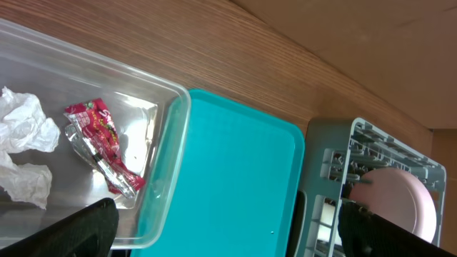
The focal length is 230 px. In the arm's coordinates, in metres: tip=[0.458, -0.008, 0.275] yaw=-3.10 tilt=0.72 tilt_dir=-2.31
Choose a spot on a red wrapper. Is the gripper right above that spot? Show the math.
Red wrapper: pixel (88, 114)
Spot straight below the gripper: (127, 156)
Offset right in the image ≈ -0.050 m
Offset up in the image ≈ 0.057 m
Image right, in the arm's axes = (cos(yaw), sin(yaw)) = (cos(-3.10), sin(-3.10)) = (-0.999, -0.042)
Image up, in the arm's axes = (-sin(yaw), cos(yaw)) = (0.042, -0.999)
Move = offset right × image right + offset up × image up = -0.050 × (-0.999, -0.042) + 0.057 × (0.042, -0.999) = (0.052, -0.055) m
Target = tip + move = (0.458, -0.008) + (0.052, -0.055) = (0.510, -0.063) m
Length of the move = √(0.052² + (-0.055)²) = 0.076 m
Lined up (within 0.02 m)? 0.076 ≥ 0.02, so no
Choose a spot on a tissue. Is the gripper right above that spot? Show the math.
Tissue: pixel (29, 131)
Spot straight below the gripper: (127, 156)
Offset right in the image ≈ -0.107 m
Offset up in the image ≈ 0.034 m
Image right, in the arm's axes = (cos(yaw), sin(yaw)) = (cos(-3.10), sin(-3.10)) = (-0.999, -0.042)
Image up, in the arm's axes = (-sin(yaw), cos(yaw)) = (0.042, -0.999)
Move = offset right × image right + offset up × image up = -0.107 × (-0.999, -0.042) + 0.034 × (0.042, -0.999) = (0.108, -0.029) m
Target = tip + move = (0.458, -0.008) + (0.108, -0.029) = (0.566, -0.037) m
Length of the move = √(0.108² + (-0.029)²) = 0.112 m
Lined up (within 0.02 m)? 0.112 ≥ 0.02, so no
